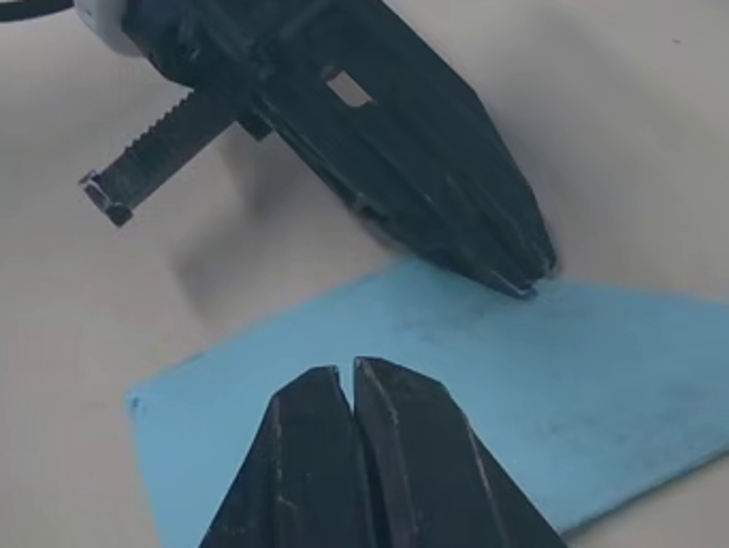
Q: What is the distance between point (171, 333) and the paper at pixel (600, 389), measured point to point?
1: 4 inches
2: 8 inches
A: 1
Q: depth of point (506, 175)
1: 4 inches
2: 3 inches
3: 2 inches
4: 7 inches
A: 4
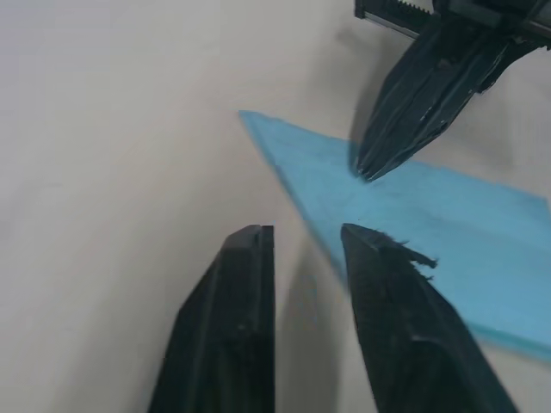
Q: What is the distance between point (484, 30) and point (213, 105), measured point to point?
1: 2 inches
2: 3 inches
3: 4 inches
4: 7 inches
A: 3
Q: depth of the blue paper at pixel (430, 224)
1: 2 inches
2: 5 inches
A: 2
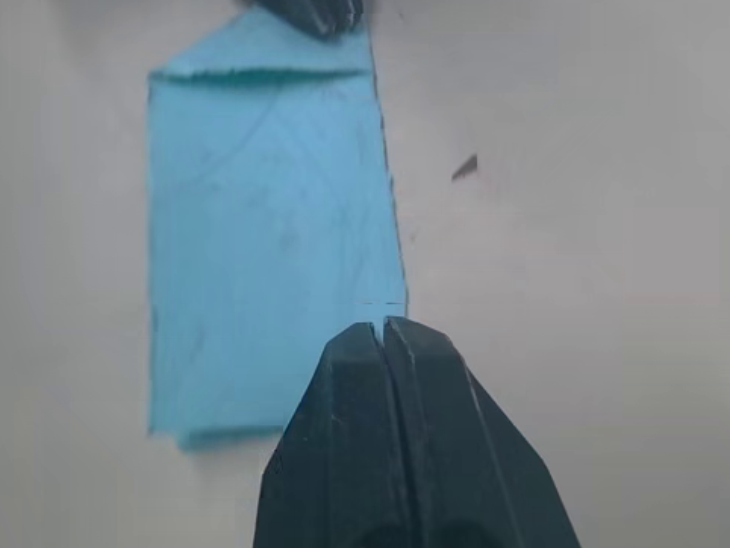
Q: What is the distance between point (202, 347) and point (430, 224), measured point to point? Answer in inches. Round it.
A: 2 inches
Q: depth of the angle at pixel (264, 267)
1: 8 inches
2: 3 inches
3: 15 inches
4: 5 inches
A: 4
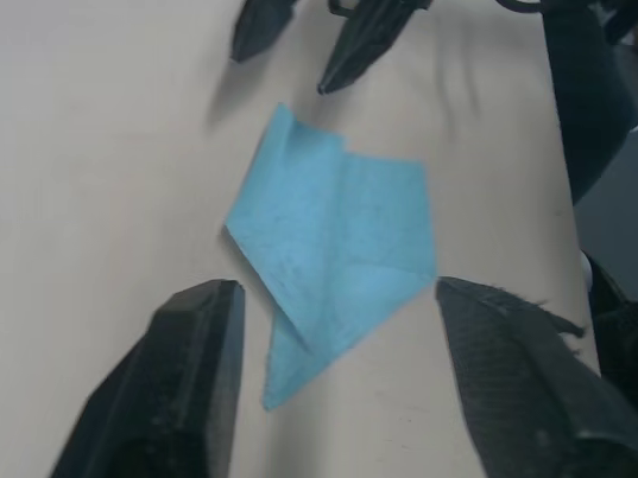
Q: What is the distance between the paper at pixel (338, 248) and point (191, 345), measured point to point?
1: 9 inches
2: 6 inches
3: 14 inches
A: 2
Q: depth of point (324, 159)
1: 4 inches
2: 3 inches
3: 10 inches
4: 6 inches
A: 3
